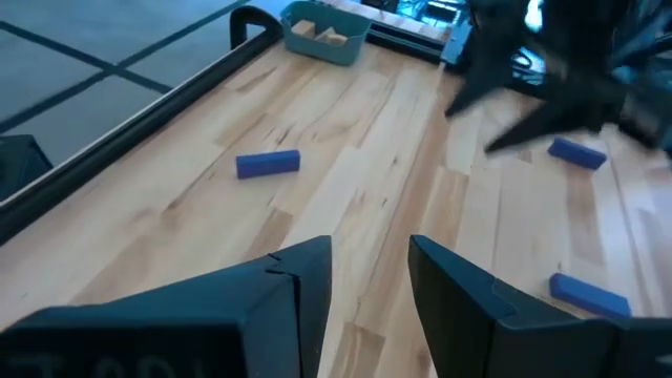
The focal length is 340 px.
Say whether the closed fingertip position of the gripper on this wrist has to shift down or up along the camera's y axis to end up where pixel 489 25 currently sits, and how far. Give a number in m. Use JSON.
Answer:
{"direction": "up", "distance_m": 0.148}

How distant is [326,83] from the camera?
1.895 feet

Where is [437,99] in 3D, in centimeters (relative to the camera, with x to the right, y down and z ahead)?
(17.2, -16.4, 59.6)

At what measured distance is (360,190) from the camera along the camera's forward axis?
16.73 inches

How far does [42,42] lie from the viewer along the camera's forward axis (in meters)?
2.04

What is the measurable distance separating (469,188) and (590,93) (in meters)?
0.25

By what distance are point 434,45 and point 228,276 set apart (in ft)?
2.46

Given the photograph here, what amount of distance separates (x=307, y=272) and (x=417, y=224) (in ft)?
1.12

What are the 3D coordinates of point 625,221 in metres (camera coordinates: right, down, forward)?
(0.390, 0.039, 0.460)

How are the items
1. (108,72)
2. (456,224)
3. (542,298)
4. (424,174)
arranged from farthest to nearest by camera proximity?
(108,72), (424,174), (456,224), (542,298)

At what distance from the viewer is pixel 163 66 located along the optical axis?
2055 millimetres

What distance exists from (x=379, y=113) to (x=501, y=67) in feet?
0.89

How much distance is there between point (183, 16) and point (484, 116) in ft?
8.78

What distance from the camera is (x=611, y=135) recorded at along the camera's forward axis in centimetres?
60.5

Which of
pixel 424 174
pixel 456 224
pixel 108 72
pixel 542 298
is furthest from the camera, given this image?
pixel 108 72

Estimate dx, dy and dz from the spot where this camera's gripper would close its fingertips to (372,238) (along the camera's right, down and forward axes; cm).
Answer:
(2.6, 3.2, 27.0)

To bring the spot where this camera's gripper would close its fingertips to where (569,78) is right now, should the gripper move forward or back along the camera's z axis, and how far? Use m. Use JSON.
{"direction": "forward", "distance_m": 0.113}

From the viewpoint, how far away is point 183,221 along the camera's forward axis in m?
0.36

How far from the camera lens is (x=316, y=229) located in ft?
1.24

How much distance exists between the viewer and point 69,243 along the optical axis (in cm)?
32.3

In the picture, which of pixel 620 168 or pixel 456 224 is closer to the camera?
pixel 456 224

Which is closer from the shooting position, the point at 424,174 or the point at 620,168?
the point at 424,174

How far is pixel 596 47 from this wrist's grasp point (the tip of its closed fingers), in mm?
230

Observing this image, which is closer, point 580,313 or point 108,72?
point 580,313

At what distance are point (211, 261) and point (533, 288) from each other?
34.0 cm

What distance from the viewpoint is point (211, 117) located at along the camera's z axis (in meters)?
0.48

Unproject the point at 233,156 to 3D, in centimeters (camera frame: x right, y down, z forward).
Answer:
(-13.4, -4.5, 43.2)
